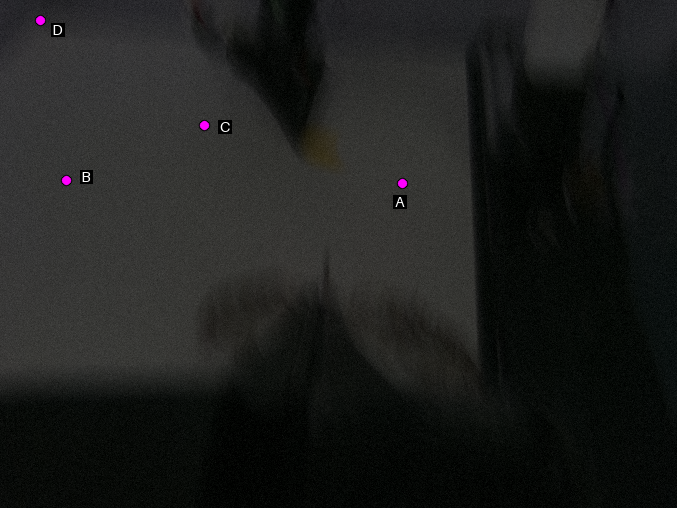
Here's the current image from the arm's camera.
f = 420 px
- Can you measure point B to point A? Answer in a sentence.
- Going straight from point B to point A covers 15.8 inches.
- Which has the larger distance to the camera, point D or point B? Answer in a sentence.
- Ranking point D and point B by depth, the farther comes out as point D.
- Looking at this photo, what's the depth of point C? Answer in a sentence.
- Point C appears at a camera distance of 21.4 inches.
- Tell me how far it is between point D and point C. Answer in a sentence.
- The distance separating point D and point C is roughly 17.1 inches.
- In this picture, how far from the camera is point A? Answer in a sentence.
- The distance from the camera to point A is 19.3 inches.
